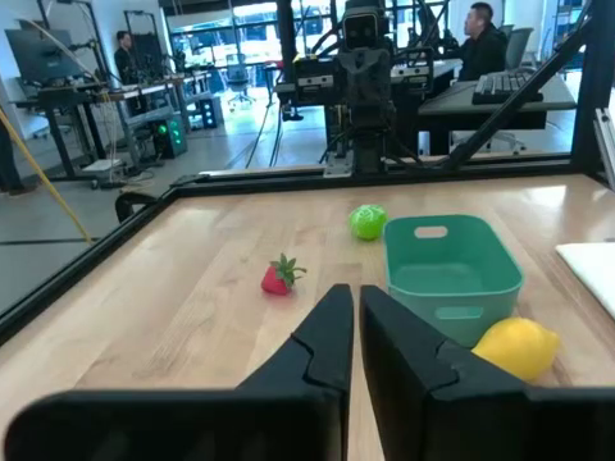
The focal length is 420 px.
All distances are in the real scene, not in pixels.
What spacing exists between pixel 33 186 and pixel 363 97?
451.3 cm

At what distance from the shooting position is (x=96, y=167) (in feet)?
12.723

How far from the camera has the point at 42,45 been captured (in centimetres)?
359.5

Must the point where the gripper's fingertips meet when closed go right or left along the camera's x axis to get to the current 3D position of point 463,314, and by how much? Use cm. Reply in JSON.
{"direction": "right", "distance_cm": 10.0}

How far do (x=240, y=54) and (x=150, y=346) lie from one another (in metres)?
4.673

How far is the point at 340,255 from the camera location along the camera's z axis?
1.647 ft

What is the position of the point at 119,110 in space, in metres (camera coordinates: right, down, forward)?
(-1.743, -1.113, 3.904)

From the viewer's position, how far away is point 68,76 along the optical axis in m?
3.748

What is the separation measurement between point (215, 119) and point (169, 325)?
477.7 cm

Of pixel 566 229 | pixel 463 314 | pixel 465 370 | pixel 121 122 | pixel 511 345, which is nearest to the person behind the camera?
pixel 465 370

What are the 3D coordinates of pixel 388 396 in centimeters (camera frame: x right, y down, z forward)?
(1.6, 3.2, 7.8)

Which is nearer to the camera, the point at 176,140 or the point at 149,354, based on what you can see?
the point at 149,354

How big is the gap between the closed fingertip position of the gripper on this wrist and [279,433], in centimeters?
7.5

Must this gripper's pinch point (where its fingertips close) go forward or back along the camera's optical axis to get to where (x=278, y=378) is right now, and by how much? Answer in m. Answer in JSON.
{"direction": "back", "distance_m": 0.048}

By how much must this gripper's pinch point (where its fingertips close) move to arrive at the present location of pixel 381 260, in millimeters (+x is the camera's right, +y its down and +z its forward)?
(72, 14, 367)

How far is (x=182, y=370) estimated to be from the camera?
343 millimetres

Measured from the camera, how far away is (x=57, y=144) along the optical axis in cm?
383.8

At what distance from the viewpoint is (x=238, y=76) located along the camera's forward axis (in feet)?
15.380

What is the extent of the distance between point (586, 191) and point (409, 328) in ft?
2.156

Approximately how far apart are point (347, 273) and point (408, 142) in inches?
27.47

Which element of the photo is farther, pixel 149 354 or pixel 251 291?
pixel 251 291

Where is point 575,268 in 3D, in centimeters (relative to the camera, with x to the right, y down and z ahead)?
(26.7, 3.8, 40.2)

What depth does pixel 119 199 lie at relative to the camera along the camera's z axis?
71.2 cm

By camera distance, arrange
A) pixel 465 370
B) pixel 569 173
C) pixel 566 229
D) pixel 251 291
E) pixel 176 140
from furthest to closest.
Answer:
1. pixel 176 140
2. pixel 569 173
3. pixel 566 229
4. pixel 251 291
5. pixel 465 370

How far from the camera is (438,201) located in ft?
2.060

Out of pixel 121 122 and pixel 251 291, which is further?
pixel 121 122

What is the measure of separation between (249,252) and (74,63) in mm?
4090
